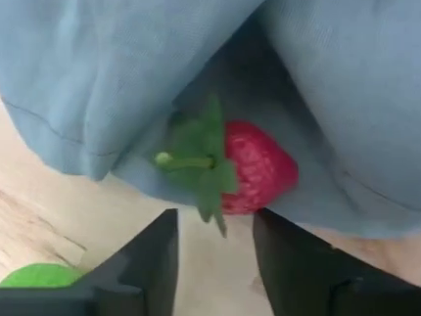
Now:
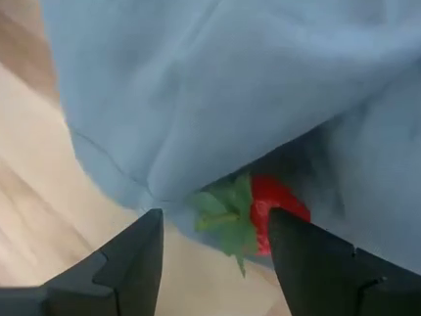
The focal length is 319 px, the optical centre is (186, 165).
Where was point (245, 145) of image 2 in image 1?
[173, 58]
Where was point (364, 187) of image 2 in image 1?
[328, 79]
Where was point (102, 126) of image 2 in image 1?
[33, 91]
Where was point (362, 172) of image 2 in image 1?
[321, 59]
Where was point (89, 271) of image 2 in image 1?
on the gripper
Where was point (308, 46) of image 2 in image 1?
out of view
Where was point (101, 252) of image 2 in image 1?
on the gripper
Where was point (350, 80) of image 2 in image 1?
out of view
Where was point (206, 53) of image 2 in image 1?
out of view
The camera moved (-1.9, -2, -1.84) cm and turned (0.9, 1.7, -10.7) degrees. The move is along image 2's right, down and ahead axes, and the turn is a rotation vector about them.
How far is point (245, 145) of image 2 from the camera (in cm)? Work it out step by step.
Match in image 1: (173, 58)
Lens distortion: small
With the camera's turn undone = (173, 58) rotated by (-0.9, -1.7, 10.7) degrees = (183, 62)
Shift in y = 62 - 145 = -83 px
Pixels from centre = 62 - 165 = -103 px
Depth = (focal length * move down - pixels from centre * move ahead) / shift = (319 * (-2) - (-103) * (-1.84)) / (-83) = (-638 - 189.52) / (-83) = -827.52 / (-83) = 10.0 cm
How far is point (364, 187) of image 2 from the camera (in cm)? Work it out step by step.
Match in image 1: (328, 79)
Lens distortion: small
With the camera's turn undone = (328, 79) rotated by (-0.9, -1.7, 10.7) degrees = (329, 112)
Shift in y = 112 - 187 = -75 px
Pixels from centre = 112 - 165 = -53 px
Depth = (focal length * move down - pixels from centre * move ahead) / shift = (319 * (-2) - (-53) * (-1.84)) / (-75) = (-638 - 97.52) / (-75) = -735.52 / (-75) = 9.8 cm
